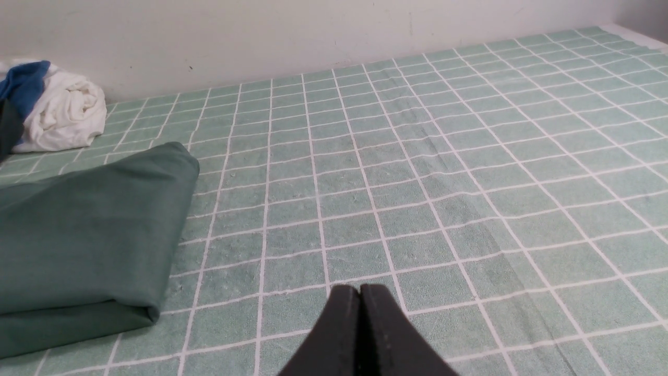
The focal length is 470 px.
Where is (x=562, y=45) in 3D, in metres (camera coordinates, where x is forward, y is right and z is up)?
(0.704, 0.323, 0.223)

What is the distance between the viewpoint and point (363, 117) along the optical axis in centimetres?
57.4

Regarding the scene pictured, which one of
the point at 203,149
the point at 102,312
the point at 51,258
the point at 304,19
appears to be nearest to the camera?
the point at 102,312

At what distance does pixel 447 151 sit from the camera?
0.479 meters

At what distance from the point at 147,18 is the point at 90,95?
0.139m

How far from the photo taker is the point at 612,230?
35.0cm

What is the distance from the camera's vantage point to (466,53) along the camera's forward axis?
0.728 meters

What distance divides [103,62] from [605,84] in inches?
27.25

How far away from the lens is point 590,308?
0.293m

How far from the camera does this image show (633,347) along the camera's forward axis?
267mm

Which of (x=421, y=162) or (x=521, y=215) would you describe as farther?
(x=421, y=162)

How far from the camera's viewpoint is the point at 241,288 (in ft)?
1.136

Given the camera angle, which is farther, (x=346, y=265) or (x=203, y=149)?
(x=203, y=149)

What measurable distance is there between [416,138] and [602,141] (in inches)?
7.06

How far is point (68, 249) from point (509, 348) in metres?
0.315

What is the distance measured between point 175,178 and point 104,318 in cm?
15.4

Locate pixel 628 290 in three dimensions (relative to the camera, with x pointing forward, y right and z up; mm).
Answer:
(301, 180, -59)

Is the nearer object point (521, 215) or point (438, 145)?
point (521, 215)

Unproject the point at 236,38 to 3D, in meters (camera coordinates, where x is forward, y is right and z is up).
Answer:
(0.710, -0.160, 0.236)

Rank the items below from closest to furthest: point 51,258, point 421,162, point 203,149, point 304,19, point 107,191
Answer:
point 51,258 < point 107,191 < point 421,162 < point 203,149 < point 304,19

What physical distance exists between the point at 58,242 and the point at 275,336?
0.631 ft

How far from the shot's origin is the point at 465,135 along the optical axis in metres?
0.503

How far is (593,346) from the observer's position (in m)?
0.270
